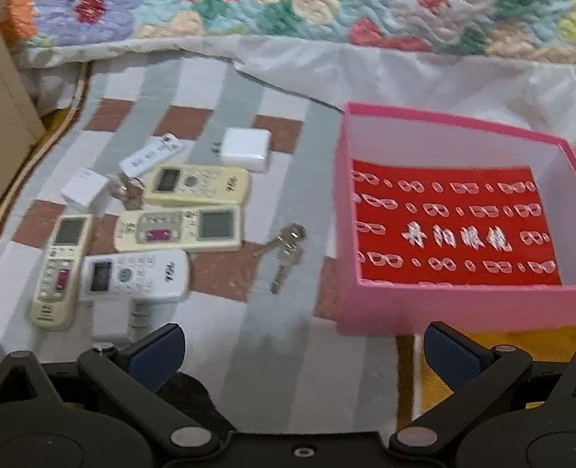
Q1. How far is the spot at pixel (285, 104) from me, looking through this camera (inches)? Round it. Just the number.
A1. 21

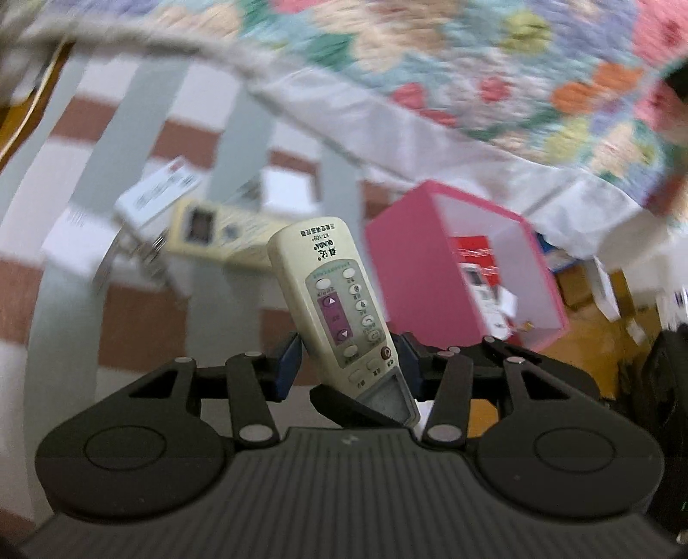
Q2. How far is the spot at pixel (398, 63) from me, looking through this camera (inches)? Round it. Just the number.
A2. 13

